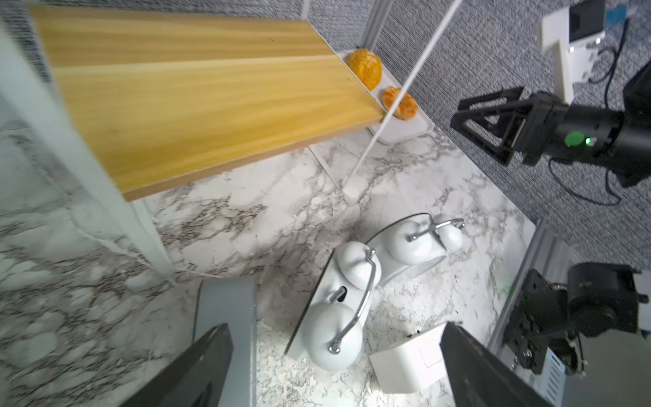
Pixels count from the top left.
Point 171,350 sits 236 mm from the camera.
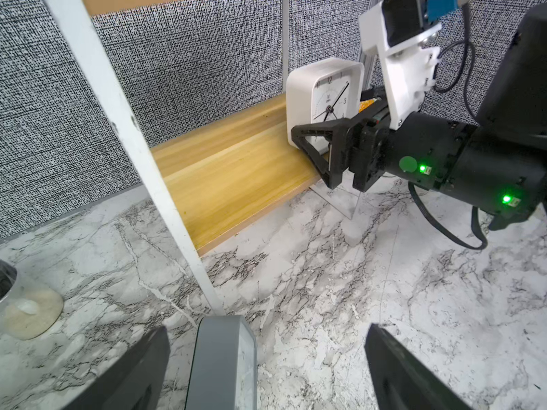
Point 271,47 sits 588 mm from the camera.
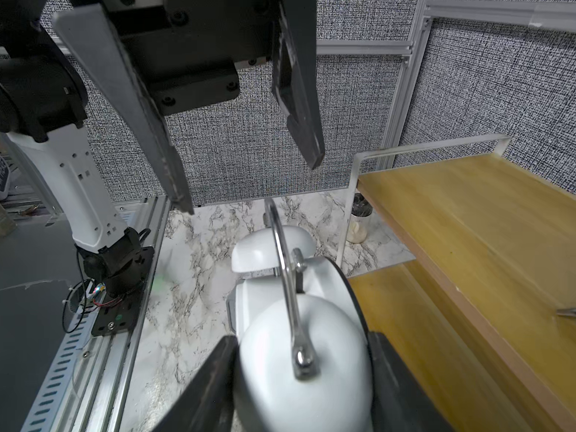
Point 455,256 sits 185 mm from the camera.
